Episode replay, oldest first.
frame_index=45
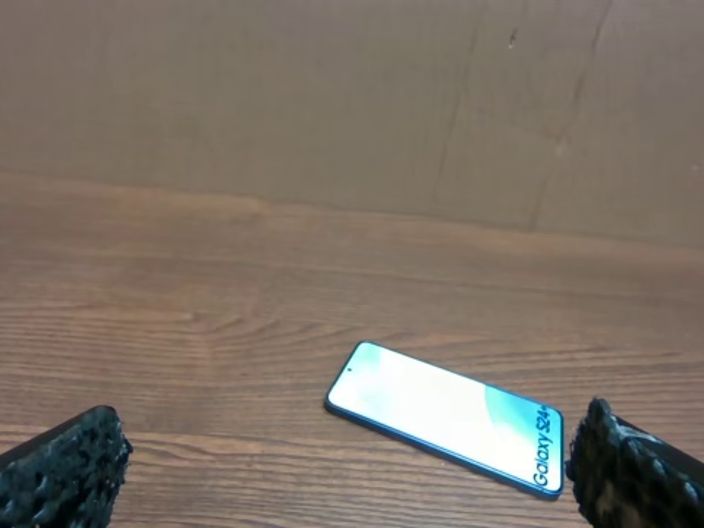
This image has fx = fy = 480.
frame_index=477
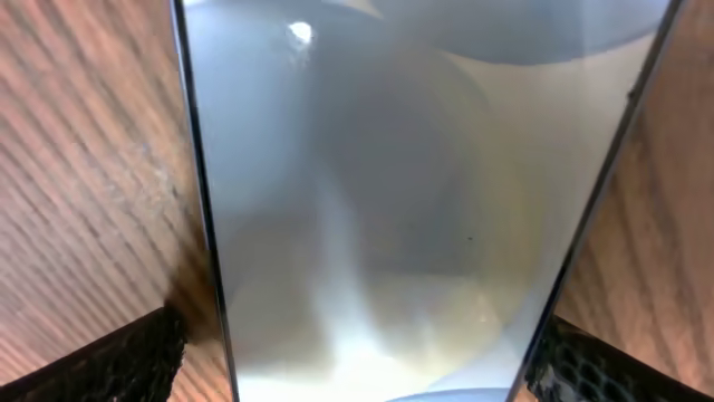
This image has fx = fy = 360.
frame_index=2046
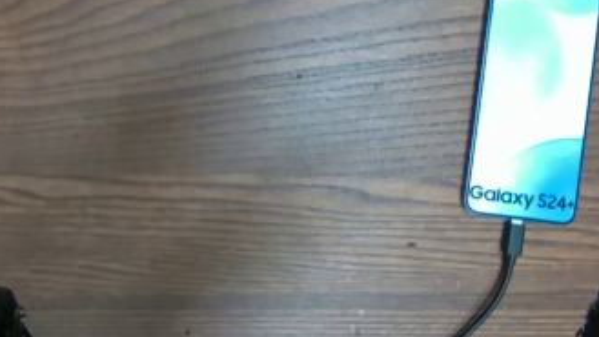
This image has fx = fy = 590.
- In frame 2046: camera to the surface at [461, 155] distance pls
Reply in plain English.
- Along the camera's viewing axis, the surface at [461, 155] is 0.383 m out.
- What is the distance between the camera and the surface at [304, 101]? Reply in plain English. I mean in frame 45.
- The distance from the camera to the surface at [304, 101] is 0.566 m.
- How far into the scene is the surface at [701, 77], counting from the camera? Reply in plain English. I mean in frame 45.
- The photo places the surface at [701, 77] at a depth of 0.575 m.
